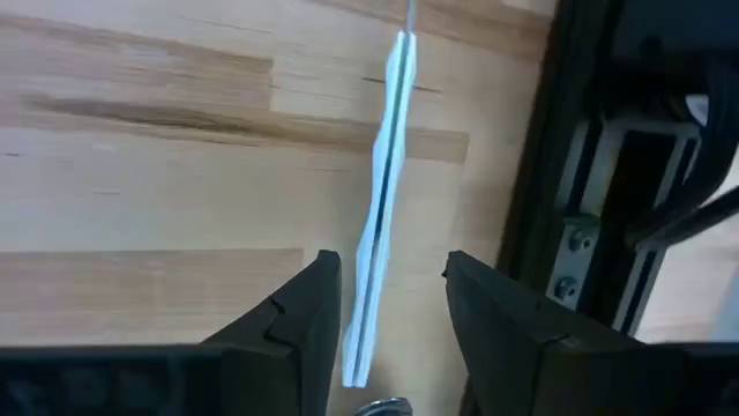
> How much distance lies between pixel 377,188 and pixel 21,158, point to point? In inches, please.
3.9 in.
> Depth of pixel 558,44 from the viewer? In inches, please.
5.3 in.
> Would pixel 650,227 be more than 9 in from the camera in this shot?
Nope.
